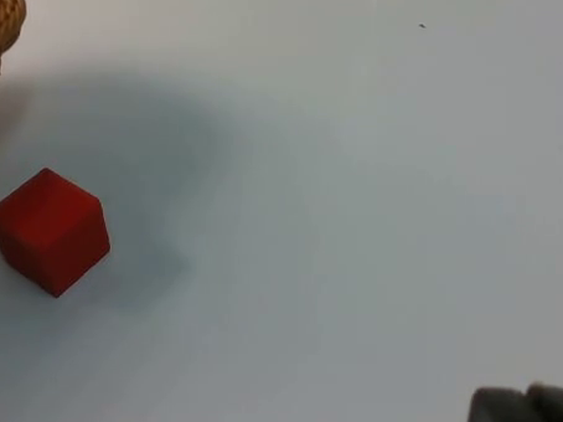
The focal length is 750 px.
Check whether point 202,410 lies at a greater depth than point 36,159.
Nope
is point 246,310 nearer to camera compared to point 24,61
Yep
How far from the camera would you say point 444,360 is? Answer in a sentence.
The camera depth at point 444,360 is 18in.
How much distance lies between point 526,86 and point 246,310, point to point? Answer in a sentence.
The actual distance between point 526,86 and point 246,310 is close to 12in.
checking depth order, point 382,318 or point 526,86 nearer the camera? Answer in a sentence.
Between point 526,86 and point 382,318, the nearer to the camera turns out to be point 382,318.
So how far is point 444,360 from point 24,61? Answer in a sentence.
The actual distance between point 444,360 and point 24,61 is close to 17in.
